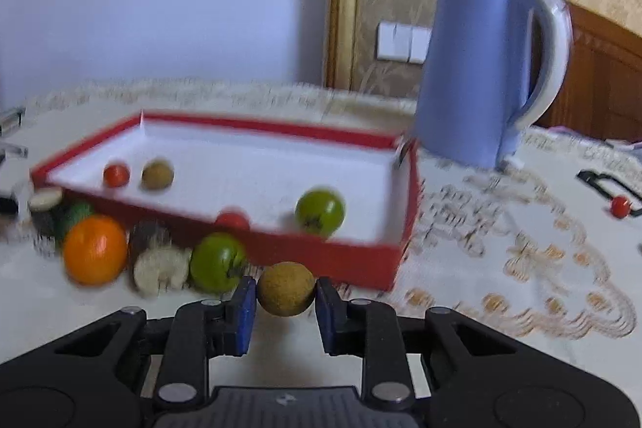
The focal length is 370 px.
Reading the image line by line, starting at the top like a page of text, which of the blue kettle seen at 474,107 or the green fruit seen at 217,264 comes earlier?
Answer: the blue kettle
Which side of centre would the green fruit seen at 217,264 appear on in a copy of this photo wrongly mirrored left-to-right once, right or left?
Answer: right
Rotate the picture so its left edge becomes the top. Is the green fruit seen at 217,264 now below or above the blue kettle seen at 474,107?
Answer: above
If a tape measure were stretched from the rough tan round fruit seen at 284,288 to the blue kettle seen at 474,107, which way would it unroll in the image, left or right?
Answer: right
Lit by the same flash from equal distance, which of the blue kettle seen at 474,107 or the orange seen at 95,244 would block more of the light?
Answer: the blue kettle
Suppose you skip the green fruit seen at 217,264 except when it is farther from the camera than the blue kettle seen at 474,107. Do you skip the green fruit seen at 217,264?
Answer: yes
